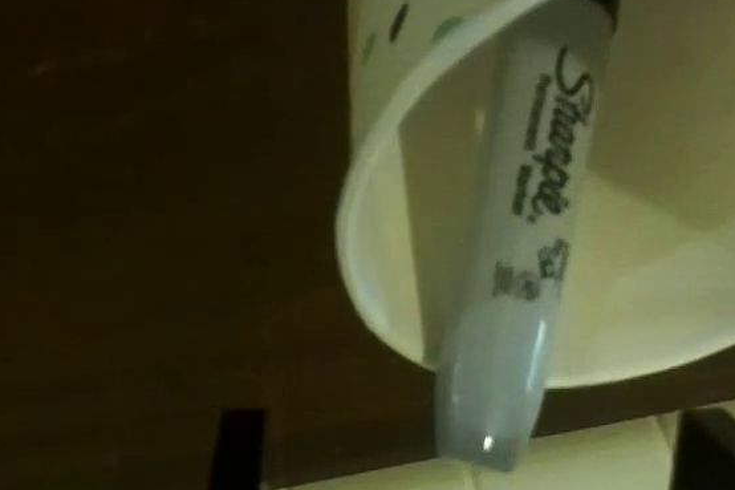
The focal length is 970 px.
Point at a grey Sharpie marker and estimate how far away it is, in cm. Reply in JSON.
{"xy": [524, 189], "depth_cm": 16.8}
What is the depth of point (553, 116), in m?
0.168
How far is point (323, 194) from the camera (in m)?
0.290
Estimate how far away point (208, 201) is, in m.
0.287
